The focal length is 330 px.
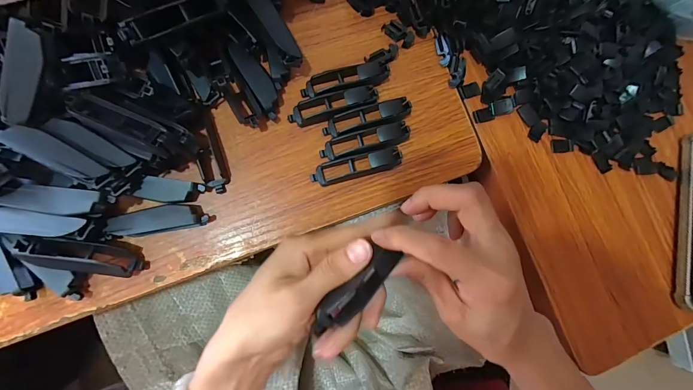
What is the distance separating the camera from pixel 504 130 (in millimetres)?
311

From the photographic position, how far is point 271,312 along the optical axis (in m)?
0.195

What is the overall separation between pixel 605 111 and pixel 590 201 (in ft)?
0.275

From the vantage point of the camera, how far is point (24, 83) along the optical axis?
21.0 centimetres

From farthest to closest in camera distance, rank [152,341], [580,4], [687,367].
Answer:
1. [687,367]
2. [152,341]
3. [580,4]

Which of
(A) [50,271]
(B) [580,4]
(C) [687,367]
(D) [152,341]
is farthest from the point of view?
(C) [687,367]

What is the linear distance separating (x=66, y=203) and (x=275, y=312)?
169 millimetres

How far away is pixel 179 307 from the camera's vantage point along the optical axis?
0.385 m

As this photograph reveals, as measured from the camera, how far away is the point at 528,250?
0.983 ft

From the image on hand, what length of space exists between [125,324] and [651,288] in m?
0.514

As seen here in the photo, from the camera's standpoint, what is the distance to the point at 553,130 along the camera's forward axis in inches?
12.40

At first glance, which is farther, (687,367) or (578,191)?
(687,367)

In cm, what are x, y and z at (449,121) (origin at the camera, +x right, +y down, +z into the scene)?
(9.4, -6.7, 30.4)

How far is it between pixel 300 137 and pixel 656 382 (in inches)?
60.14

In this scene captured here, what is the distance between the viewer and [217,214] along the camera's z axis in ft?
0.895

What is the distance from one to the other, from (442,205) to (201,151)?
18.9 centimetres

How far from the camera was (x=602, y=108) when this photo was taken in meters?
0.304

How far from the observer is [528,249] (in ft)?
0.984

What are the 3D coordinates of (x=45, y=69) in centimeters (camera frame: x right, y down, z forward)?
(-19.3, -8.1, 21.5)

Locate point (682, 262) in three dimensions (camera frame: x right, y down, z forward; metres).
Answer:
(0.303, 0.061, 0.301)

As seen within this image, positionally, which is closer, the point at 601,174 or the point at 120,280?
the point at 120,280

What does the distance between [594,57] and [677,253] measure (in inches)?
7.70

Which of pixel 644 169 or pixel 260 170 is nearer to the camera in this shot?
pixel 260 170
